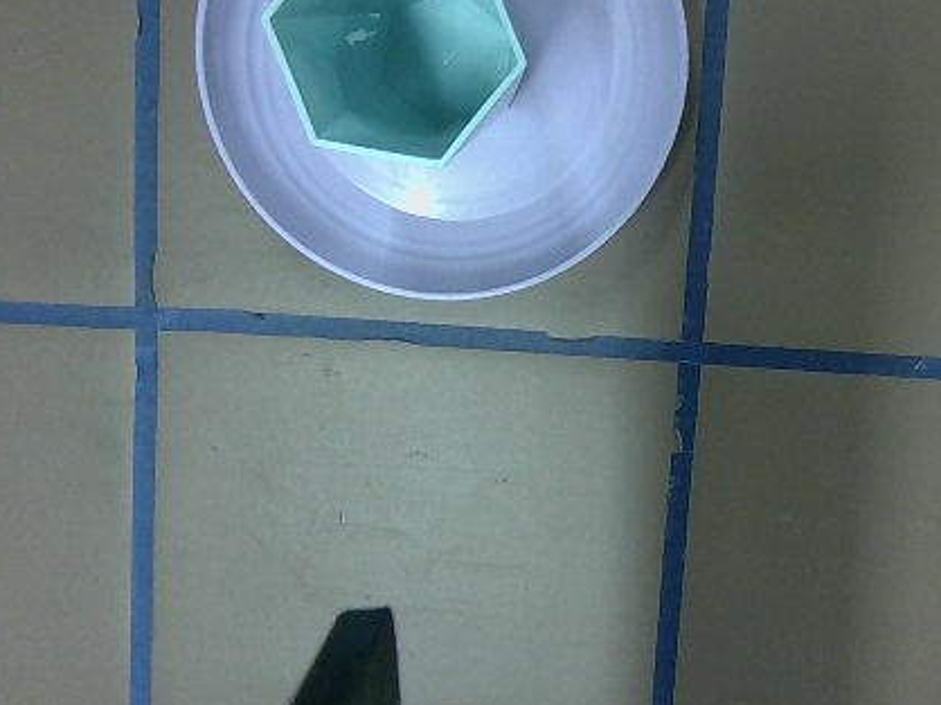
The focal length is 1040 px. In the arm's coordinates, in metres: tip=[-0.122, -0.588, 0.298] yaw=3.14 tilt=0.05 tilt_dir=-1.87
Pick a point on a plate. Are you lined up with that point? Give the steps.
Plate: at (559, 167)
Where the gripper would land: (651, 335)
Gap right in the image: about -0.038 m
Gap up in the image: about 0.075 m
Image right, in the arm's axes = (cos(yaw), sin(yaw)) = (cos(3.14), sin(3.14)) = (-1.000, 0.002)
Image up, in the arm's axes = (-sin(yaw), cos(yaw)) = (-0.002, -1.000)
Move = gap right * image right + gap up * image up = -0.038 * (-1.000, 0.002) + 0.075 * (-0.002, -1.000) = (0.038, -0.075) m
Goal = tip + move = (-0.122, -0.588) + (0.038, -0.075) = (-0.084, -0.663) m
Length of the move = sqrt(0.038^2 + (-0.075)^2) = 0.084 m
Lined up (within 0.02 m)? 0.084 >= 0.02, so no
